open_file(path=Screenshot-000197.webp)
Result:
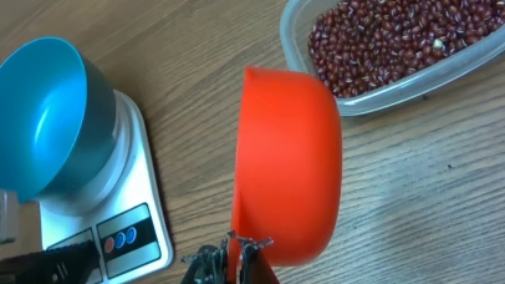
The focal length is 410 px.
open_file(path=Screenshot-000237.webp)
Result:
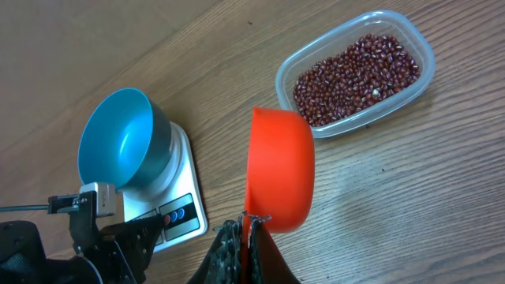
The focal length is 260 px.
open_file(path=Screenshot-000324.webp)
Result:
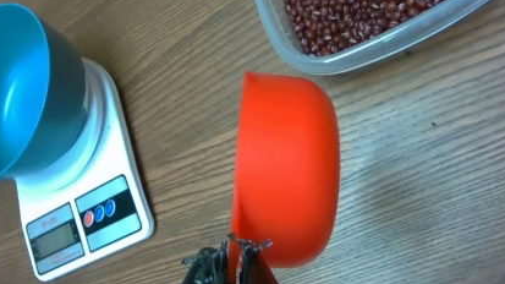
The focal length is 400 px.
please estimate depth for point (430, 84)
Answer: Approximately 293 mm.
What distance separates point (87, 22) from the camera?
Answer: Approximately 453 mm.
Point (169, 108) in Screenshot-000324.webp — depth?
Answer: Approximately 386 mm.
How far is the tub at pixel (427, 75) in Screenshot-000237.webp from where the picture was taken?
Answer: Approximately 243 mm.
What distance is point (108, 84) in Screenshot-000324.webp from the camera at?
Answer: Approximately 393 mm.
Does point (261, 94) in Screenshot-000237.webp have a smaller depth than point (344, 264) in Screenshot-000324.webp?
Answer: Nope.
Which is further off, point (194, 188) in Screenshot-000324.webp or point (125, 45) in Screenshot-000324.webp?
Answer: Point (125, 45) in Screenshot-000324.webp.
